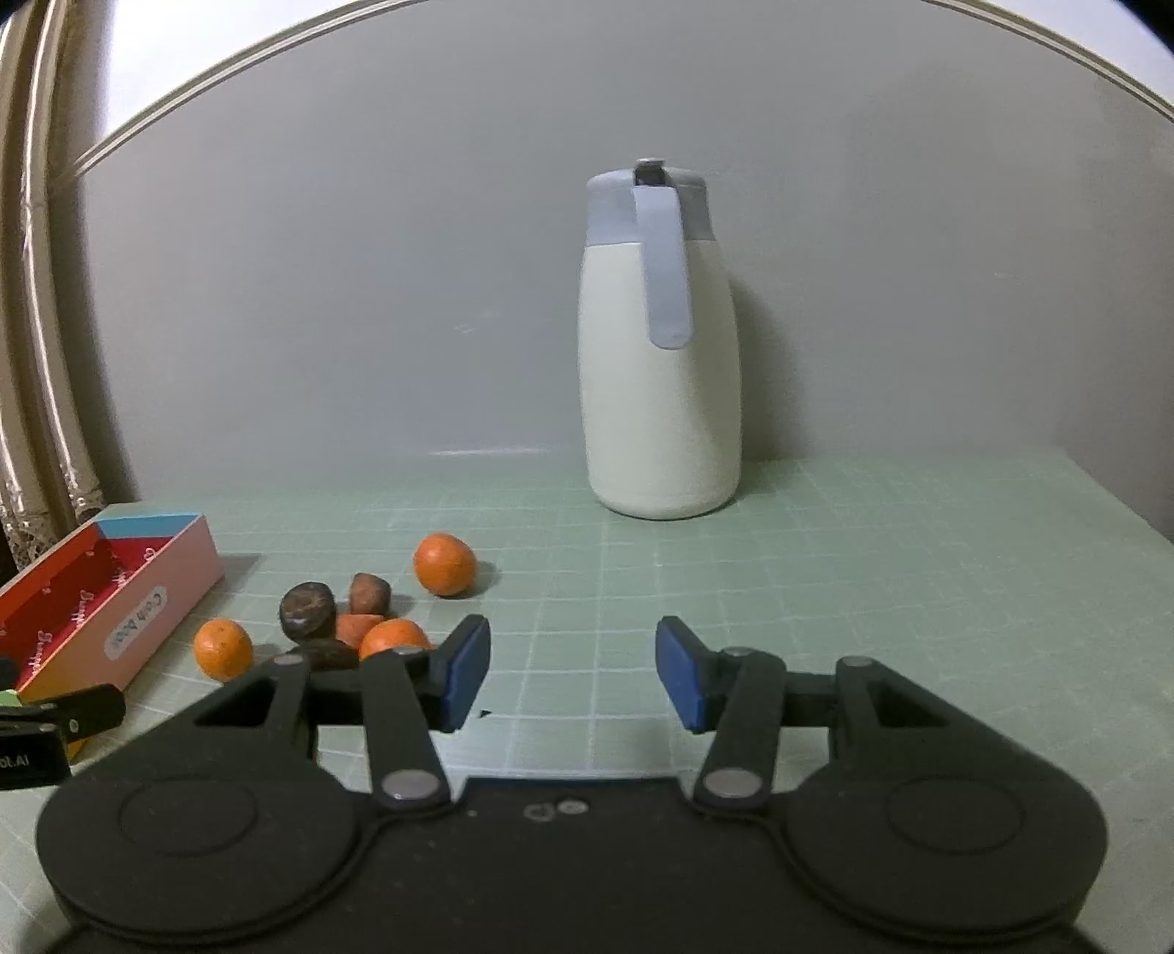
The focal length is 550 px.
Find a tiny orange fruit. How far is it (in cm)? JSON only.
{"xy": [446, 564], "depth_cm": 33.2}
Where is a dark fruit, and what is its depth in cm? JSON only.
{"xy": [307, 610], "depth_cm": 30.6}
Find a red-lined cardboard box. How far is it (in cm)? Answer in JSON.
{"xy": [144, 588], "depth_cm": 29.0}
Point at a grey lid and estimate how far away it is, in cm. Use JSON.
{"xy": [609, 194], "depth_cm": 33.8}
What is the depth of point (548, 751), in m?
0.226
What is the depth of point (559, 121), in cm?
41.8
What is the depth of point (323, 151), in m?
0.443
